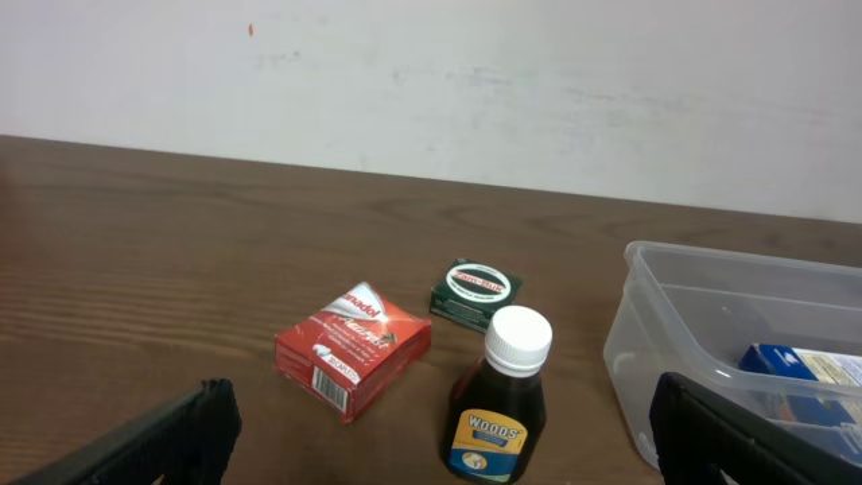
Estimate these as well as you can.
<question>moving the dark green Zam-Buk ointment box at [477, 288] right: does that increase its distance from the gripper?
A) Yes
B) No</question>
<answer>A) Yes</answer>
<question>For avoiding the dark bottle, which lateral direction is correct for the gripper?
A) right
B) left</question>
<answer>B) left</answer>
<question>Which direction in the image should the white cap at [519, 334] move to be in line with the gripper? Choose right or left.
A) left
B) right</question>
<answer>A) left</answer>
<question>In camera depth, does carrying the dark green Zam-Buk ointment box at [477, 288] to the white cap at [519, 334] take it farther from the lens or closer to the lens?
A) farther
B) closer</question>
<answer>B) closer</answer>
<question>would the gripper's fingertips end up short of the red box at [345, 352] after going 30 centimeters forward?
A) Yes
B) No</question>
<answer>B) No</answer>
